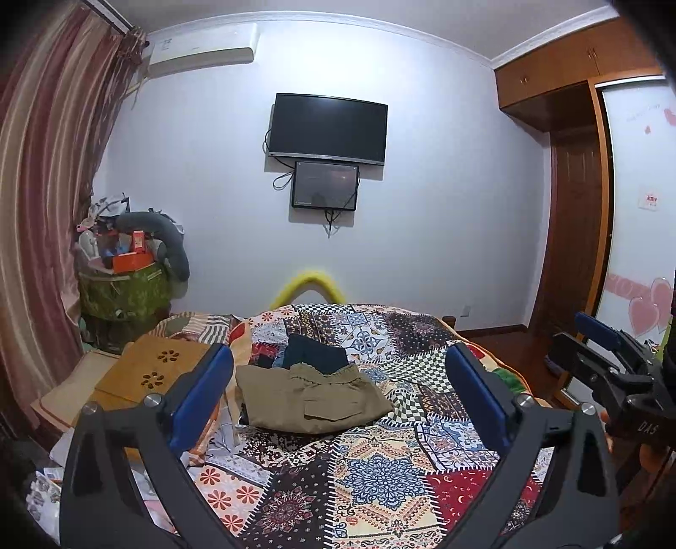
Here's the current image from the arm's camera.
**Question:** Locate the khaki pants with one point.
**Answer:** (310,399)

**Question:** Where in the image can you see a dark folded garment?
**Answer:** (314,353)

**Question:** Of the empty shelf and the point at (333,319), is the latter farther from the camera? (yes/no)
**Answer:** can't see any empty shelf

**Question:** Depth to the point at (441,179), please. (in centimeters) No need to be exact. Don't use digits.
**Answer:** one hundred seventy centimetres

